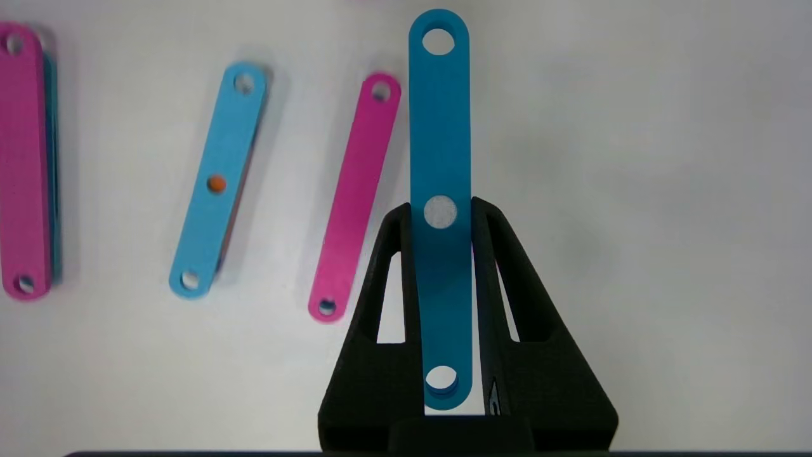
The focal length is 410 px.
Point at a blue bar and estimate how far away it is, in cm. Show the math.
Pixel: (438, 127)
Endpoints: (412, 209), (470, 209)
Apparent span = 470 − 412 = 58 px
Actual span ≈ 1.9 cm
Depth = focal length × actual span / apparent span = 410 × 1.9 / 58 = 13.4 cm
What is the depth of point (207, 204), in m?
0.203
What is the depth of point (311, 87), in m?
0.210
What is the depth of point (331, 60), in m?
0.209
